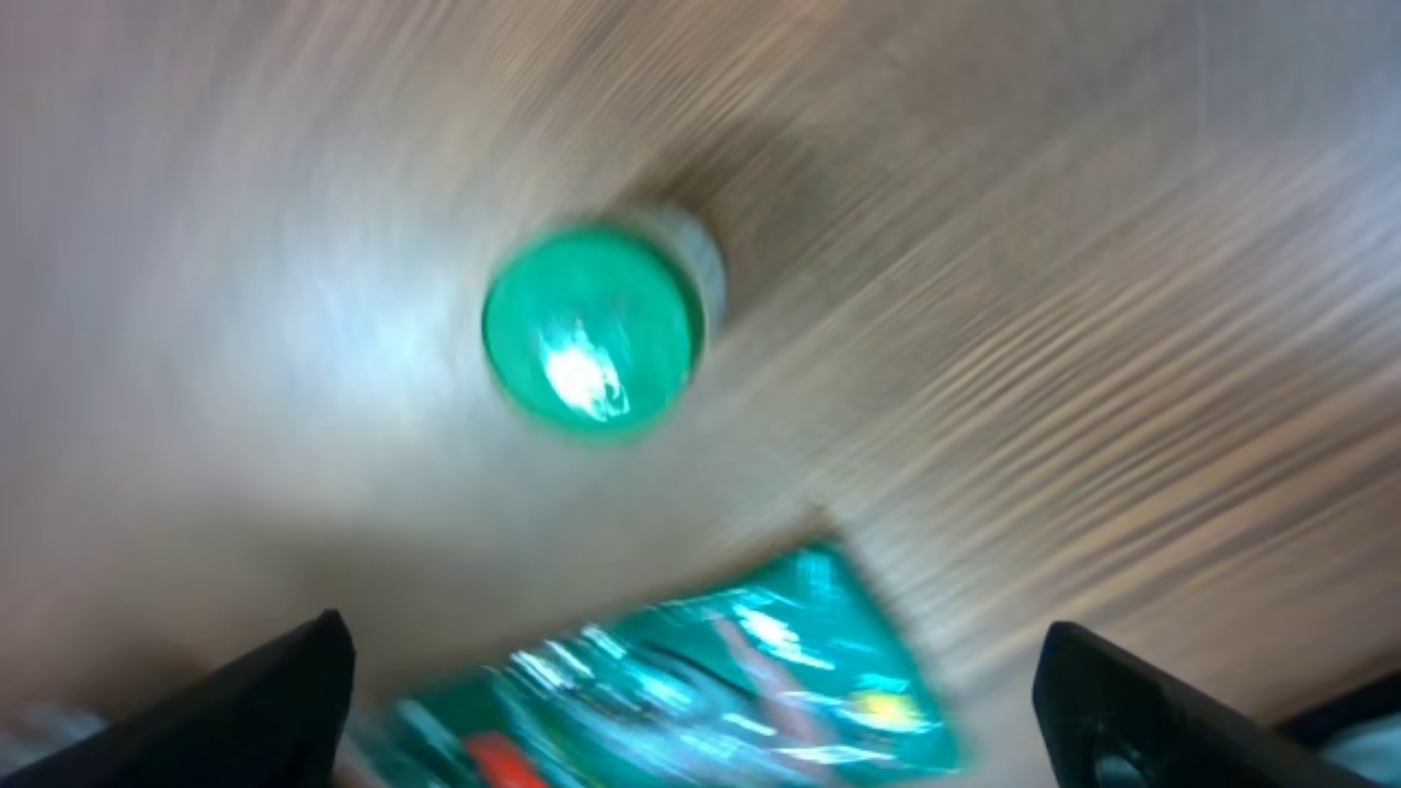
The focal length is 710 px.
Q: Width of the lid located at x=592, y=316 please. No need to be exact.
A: Approximately 0.06 m.
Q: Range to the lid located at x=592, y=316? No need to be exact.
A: Approximately 0.21 m.
